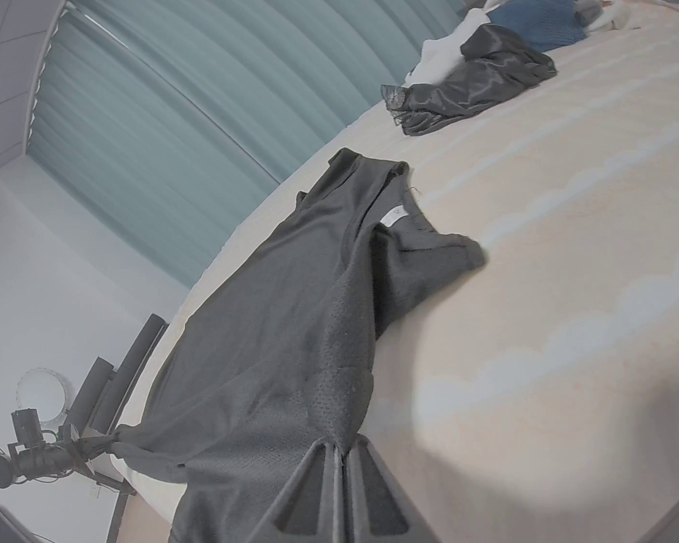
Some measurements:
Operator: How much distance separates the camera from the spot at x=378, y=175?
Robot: 279 mm
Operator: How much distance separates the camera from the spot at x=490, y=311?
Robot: 98 mm
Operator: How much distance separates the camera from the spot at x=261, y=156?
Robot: 1562 mm
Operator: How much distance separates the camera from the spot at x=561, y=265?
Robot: 86 mm
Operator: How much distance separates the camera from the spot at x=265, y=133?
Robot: 1465 mm
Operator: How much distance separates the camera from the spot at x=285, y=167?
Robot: 1598 mm
